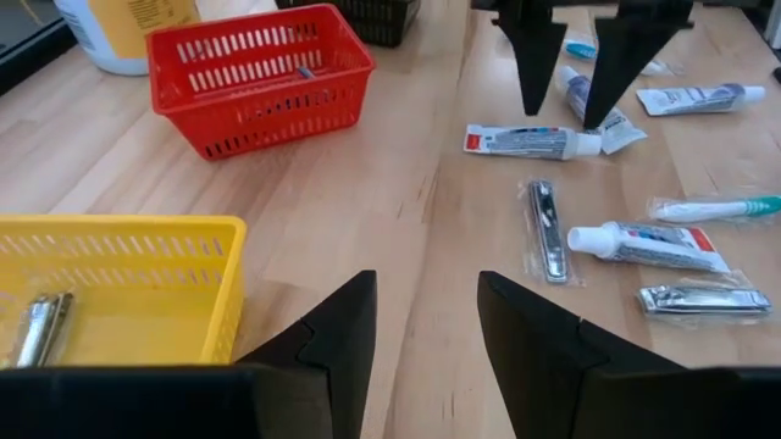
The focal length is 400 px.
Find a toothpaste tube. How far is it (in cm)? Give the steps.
Location: (554, 144)
Edges: (465, 140), (601, 144)
Size in the image = √((601 − 465)² + (144 − 140)²) = 136 px
Actual size ≈ 10.5 cm
Distance from the camera = focal length × actual size ÷ size in the image = 400 × 10.5 ÷ 136 = 30.9 cm
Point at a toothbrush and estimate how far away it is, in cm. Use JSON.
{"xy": [681, 212], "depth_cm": 27.3}
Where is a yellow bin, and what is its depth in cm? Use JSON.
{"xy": [148, 268], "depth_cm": 21.9}
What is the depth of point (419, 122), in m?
0.338
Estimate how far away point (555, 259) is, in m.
0.250
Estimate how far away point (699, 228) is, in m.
0.273
